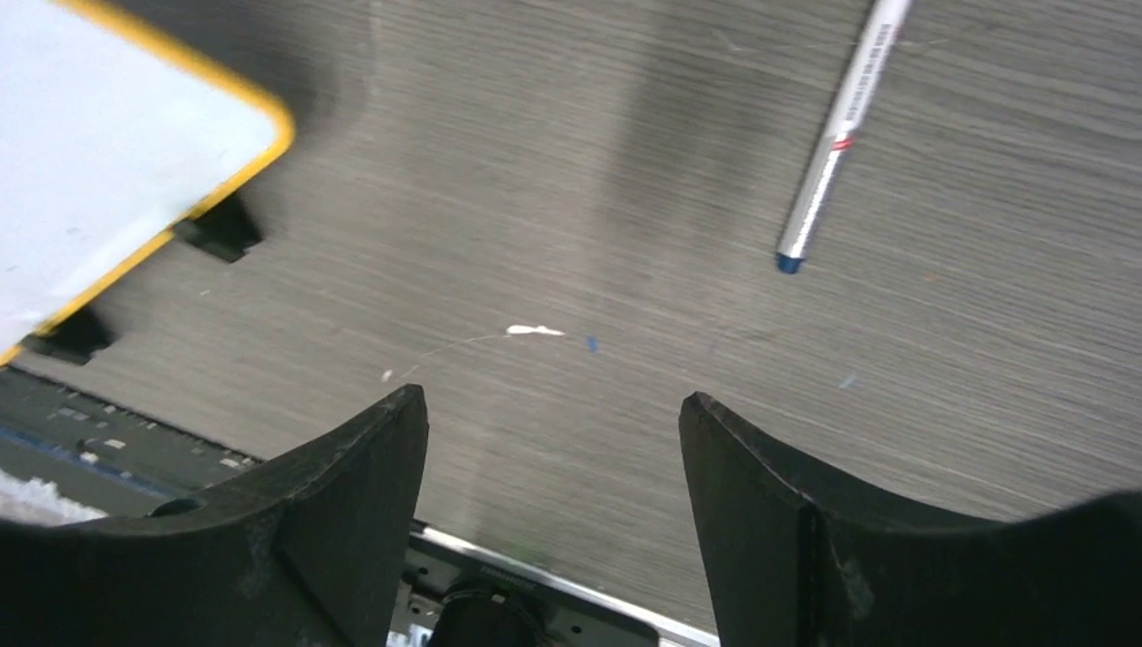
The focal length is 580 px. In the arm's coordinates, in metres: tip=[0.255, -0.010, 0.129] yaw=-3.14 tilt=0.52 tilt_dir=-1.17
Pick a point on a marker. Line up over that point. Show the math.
Marker: at (835, 135)
Going straight down, the gripper lands at: (614, 267)
Offset right in the picture ≈ 0.079 m
Offset up in the picture ≈ 0.058 m
Picture right, in the arm's axes = (cos(yaw), sin(yaw)) = (cos(-3.14), sin(-3.14)) = (-1.000, -0.002)
Picture up, in the arm's axes = (-sin(yaw), cos(yaw)) = (0.002, -1.000)
Move = offset right × picture right + offset up × picture up = 0.079 × (-1.000, -0.002) + 0.058 × (0.002, -1.000) = (-0.079, -0.058) m
Target = tip + move = (0.255, -0.010) + (-0.079, -0.058) = (0.176, -0.068) m
Distance to move = √((-0.079)² + (-0.058)²) = 0.098 m
Already lined up (within 0.02 m)? 0.098 ≥ 0.02, so no
